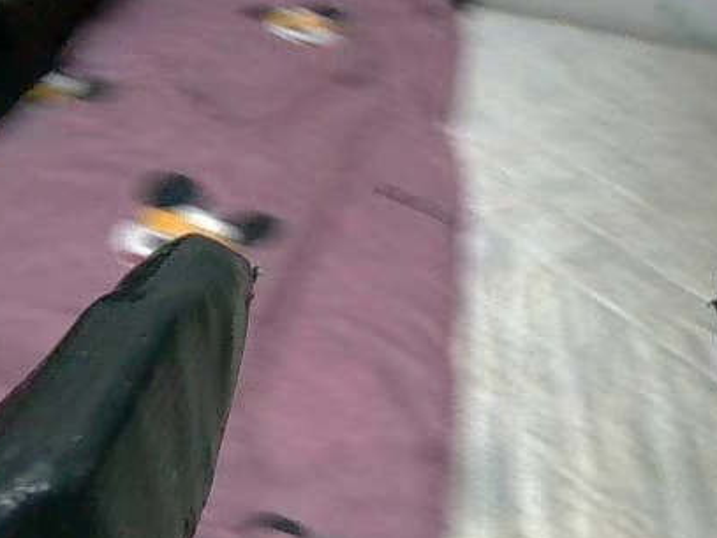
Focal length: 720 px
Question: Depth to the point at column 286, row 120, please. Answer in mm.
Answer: 839 millimetres.

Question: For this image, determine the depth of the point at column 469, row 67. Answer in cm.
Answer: 106.8 centimetres.

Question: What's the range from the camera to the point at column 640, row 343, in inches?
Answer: 25.8 inches.

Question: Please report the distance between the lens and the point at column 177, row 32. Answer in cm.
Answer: 96.3 centimetres.

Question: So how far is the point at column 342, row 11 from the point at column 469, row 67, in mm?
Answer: 207 millimetres.

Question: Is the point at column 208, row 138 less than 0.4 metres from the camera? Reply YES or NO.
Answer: NO.

